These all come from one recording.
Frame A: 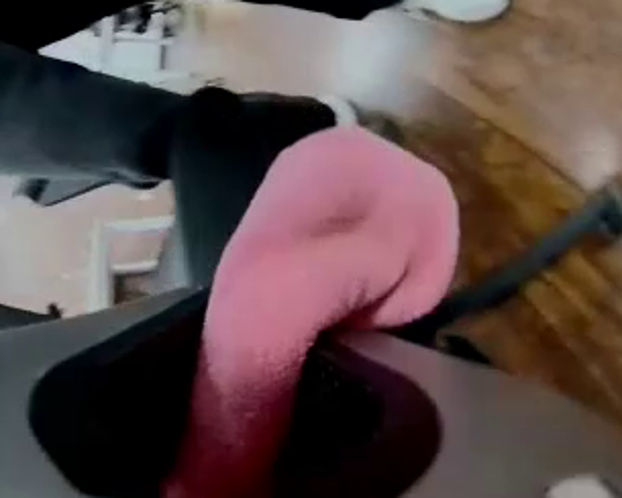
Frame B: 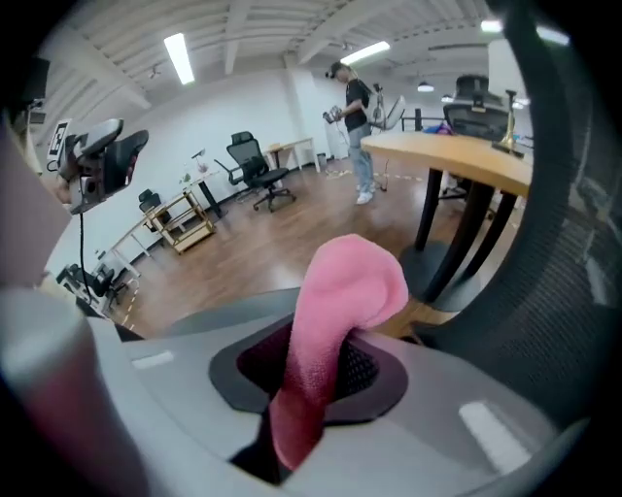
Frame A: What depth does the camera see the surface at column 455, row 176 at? 50.6 centimetres
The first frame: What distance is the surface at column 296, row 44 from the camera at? 79.4 centimetres
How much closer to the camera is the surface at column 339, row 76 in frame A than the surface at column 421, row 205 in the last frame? 57.4 centimetres
